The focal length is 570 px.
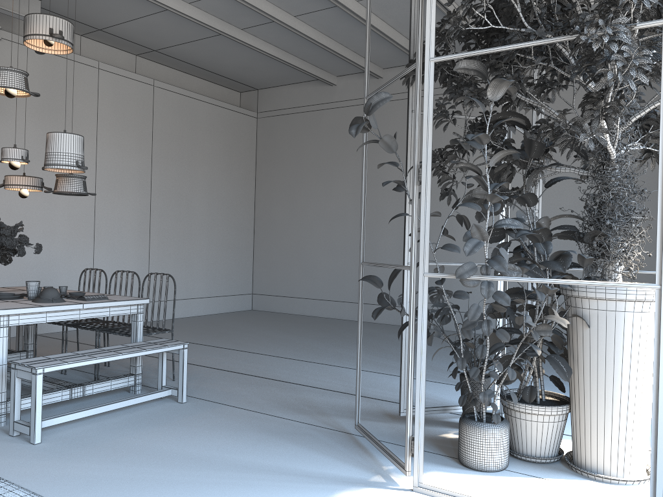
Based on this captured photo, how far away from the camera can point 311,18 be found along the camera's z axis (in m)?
7.69

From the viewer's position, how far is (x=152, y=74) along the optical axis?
381 inches

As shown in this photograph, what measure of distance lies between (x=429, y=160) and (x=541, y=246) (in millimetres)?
797

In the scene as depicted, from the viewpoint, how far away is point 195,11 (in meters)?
7.42

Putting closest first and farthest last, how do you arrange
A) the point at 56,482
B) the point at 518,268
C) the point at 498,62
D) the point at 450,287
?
the point at 518,268 → the point at 56,482 → the point at 498,62 → the point at 450,287

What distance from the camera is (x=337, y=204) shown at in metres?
10.2

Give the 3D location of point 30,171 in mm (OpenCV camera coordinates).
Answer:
(-3941, -1003, 7508)

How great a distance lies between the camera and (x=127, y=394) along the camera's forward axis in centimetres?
475

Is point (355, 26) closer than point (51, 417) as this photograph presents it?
No

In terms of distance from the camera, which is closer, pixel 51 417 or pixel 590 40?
pixel 590 40

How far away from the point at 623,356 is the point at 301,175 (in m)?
8.07

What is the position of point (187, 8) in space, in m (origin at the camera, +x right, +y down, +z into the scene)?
(-1.83, -3.05, 7.30)

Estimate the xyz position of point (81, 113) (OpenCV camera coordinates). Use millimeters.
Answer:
(-3530, -1904, 8100)

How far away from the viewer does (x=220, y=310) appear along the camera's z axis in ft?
34.6

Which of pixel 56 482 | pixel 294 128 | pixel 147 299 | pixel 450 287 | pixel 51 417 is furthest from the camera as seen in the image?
pixel 294 128

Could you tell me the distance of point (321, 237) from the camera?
1040cm

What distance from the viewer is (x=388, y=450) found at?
3.30m

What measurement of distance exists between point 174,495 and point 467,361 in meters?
1.90

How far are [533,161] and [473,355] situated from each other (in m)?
1.36

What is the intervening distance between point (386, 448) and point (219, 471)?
95cm

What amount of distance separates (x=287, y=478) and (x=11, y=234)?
10.5ft

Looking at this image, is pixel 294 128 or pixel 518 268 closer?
pixel 518 268

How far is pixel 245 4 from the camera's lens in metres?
6.95
